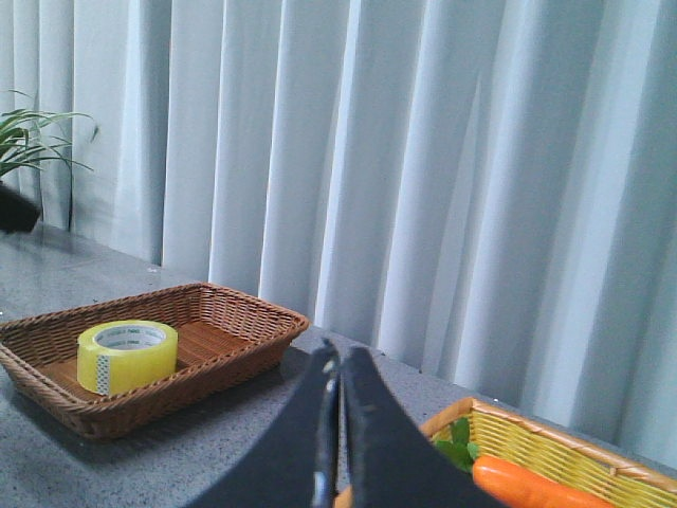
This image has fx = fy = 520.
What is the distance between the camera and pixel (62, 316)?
659 millimetres.
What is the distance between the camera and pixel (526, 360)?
732 millimetres.
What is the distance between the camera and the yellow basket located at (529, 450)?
516 millimetres.
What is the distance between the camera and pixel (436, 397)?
699 millimetres.
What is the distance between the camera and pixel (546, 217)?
695 millimetres.
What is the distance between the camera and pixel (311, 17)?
818 millimetres.
